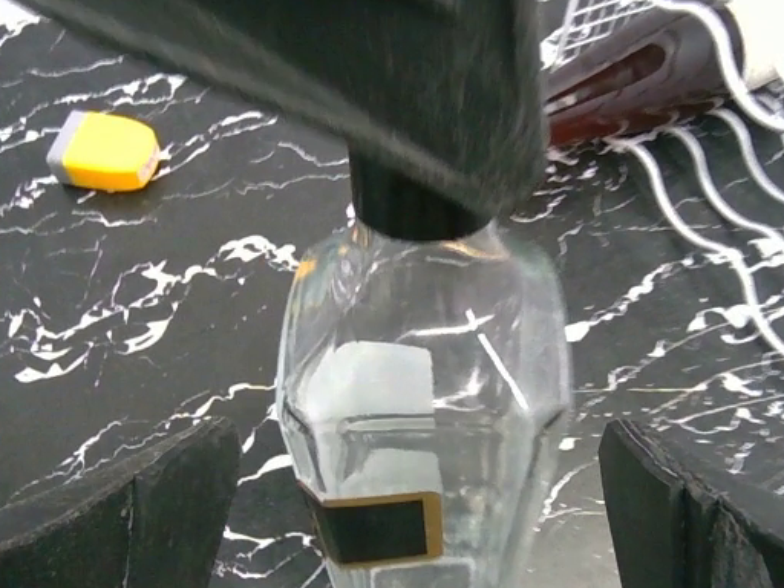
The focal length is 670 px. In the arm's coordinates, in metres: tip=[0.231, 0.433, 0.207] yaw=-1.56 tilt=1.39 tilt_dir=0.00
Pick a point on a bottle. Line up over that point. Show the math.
Bottle: at (424, 363)
Going straight down, the gripper lands at: (421, 433)
Error right in the picture ≈ 0.000 m
Error up in the picture ≈ 0.009 m
Picture right, in the arm's axes = (cos(yaw), sin(yaw)) = (cos(-1.56), sin(-1.56)) = (0.011, -1.000)
Picture up, in the arm's axes = (-sin(yaw), cos(yaw)) = (1.000, 0.011)
Move = error right × picture right + error up × picture up = 0.000 × (0.011, -1.000) + 0.009 × (1.000, 0.011) = (0.009, 0.000) m
Goal = tip + move = (0.231, 0.433) + (0.009, 0.000) = (0.240, 0.433) m
Distance to move = √(0.009² + 0.000²) = 0.009 m
Lined up to begin with (within 0.02 m)? 0.009 < 0.02, so yes
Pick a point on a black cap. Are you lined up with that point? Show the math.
Black cap: at (403, 210)
Going straight down, the gripper lands at: (421, 433)
Error right in the picture ≈ -0.006 m
Error up in the picture ≈ 0.024 m
Picture right, in the arm's axes = (cos(yaw), sin(yaw)) = (cos(-1.56), sin(-1.56)) = (0.011, -1.000)
Picture up, in the arm's axes = (-sin(yaw), cos(yaw)) = (1.000, 0.011)
Move = error right × picture right + error up × picture up = -0.006 × (0.011, -1.000) + 0.024 × (1.000, 0.011) = (0.024, 0.006) m
Goal = tip + move = (0.231, 0.433) + (0.024, 0.006) = (0.255, 0.439) m
Distance to move = √(0.024² + 0.006²) = 0.025 m
Lined up (within 0.02 m)? 0.025 ≥ 0.02, so no
